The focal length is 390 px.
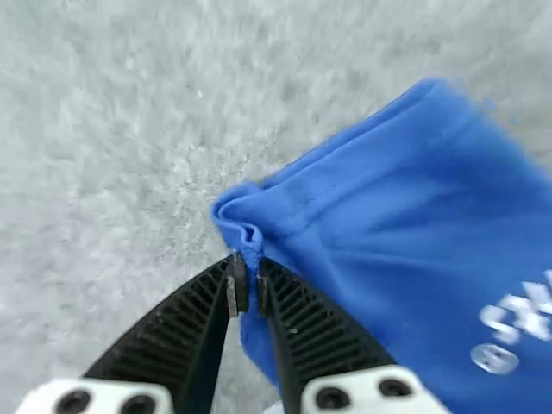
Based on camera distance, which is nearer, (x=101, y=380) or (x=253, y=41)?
(x=101, y=380)

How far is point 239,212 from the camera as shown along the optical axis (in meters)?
0.131

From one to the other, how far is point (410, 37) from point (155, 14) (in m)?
0.082

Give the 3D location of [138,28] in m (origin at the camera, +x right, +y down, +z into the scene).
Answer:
(-0.040, -0.054, 0.124)

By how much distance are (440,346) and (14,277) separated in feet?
0.488

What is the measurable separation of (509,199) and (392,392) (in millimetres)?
80

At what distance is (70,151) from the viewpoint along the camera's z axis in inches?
5.14

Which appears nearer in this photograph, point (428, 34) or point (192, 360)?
point (192, 360)

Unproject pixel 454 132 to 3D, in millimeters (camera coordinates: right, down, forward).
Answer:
(57, -21, 120)

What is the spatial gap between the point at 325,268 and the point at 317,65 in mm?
67

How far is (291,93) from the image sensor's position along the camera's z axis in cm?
13.0

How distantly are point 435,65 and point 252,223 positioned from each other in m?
0.081

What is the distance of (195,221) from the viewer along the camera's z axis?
0.453 ft

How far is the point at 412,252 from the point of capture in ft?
0.423

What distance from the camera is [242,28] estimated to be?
0.410ft

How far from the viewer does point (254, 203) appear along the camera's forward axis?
0.424 feet

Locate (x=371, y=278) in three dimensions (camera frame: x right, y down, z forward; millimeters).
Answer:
(35, 25, 131)

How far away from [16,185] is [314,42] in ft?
0.359

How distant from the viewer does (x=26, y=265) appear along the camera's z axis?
13.8 cm

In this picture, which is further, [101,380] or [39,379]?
[39,379]

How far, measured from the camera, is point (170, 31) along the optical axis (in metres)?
0.124
